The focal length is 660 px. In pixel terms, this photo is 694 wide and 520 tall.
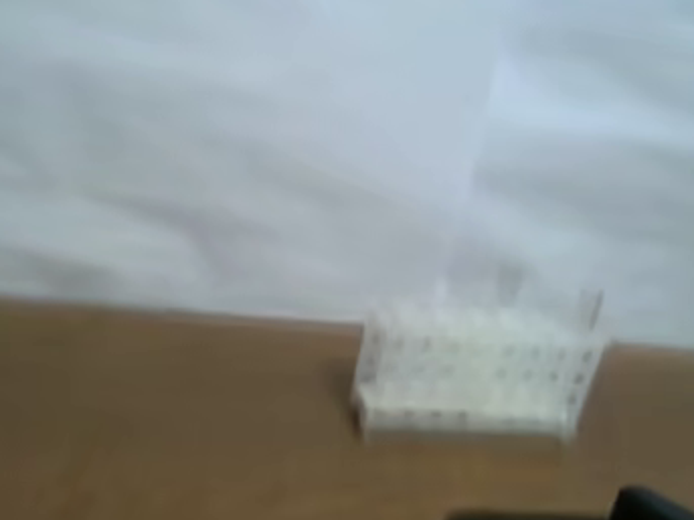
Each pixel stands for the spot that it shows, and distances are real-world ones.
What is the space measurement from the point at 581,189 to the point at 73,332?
0.513m

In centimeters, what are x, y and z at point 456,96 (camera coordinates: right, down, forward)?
(9.9, -15.1, 62.6)

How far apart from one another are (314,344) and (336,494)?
0.210m

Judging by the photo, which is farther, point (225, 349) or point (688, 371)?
point (688, 371)

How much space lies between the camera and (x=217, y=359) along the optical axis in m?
0.559

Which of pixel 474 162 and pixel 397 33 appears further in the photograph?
pixel 474 162

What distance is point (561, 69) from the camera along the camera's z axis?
2.101ft

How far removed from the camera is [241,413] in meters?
0.490

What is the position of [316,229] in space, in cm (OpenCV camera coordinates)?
(-3.1, -2.9, 64.1)

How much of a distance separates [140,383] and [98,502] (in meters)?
0.139

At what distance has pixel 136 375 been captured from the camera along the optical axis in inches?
20.21

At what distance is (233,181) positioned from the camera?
0.606m

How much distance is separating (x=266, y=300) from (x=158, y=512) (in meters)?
0.304

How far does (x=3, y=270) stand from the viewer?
58.8 cm

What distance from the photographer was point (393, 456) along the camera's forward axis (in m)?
0.478

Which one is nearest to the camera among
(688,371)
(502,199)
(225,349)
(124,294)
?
(225,349)

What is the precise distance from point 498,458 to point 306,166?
30.5cm

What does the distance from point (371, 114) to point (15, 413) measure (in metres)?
0.393

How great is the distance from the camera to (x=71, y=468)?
395 millimetres

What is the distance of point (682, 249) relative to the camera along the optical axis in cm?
74.3

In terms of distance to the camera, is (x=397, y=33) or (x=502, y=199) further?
(x=502, y=199)

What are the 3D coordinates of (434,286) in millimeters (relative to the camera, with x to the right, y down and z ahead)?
(88, 28, 692)

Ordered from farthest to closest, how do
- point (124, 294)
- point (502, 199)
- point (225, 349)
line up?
point (502, 199)
point (124, 294)
point (225, 349)
